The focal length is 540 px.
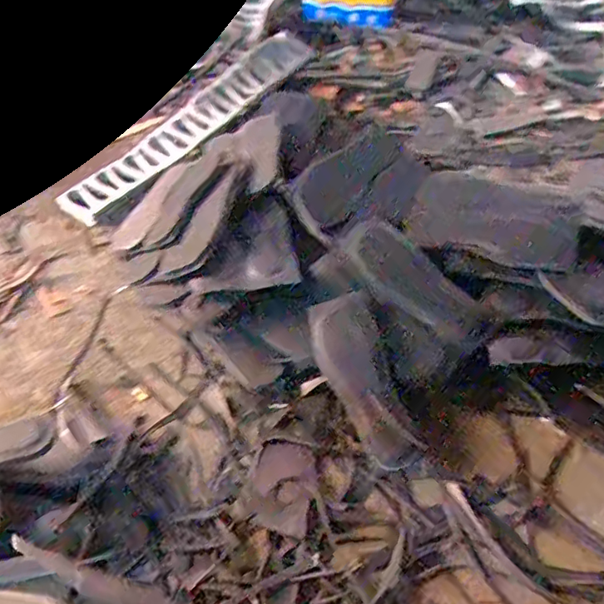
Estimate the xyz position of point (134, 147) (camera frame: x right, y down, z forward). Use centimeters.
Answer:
(-32.9, -30.3, 106.6)

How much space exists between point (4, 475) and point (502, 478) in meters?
0.594

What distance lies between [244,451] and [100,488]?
0.179 metres

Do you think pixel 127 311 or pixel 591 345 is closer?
pixel 591 345

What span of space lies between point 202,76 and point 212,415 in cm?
78.2

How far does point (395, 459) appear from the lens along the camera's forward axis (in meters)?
0.694

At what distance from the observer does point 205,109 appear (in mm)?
1110

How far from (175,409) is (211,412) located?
0.049 m

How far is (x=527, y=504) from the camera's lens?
665mm

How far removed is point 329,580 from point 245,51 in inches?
41.74

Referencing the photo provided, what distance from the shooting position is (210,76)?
3.858 ft

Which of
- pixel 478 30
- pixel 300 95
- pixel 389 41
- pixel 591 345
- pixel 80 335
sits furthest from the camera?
pixel 478 30

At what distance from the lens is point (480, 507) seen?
0.662 metres

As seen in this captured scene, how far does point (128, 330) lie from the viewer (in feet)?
2.690

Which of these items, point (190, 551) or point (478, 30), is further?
point (478, 30)

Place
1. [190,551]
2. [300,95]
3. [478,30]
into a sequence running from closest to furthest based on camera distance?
[190,551] < [300,95] < [478,30]

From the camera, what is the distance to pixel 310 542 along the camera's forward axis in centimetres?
62.9

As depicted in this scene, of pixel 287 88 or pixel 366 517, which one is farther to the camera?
pixel 287 88

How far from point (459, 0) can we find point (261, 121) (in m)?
0.915

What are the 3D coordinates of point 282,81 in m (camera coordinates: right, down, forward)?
(-0.040, -0.453, 1.119)

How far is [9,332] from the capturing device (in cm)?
81.7

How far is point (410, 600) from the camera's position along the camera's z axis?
23.21 inches

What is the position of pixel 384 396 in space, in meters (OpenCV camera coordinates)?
(0.111, 0.127, 0.729)
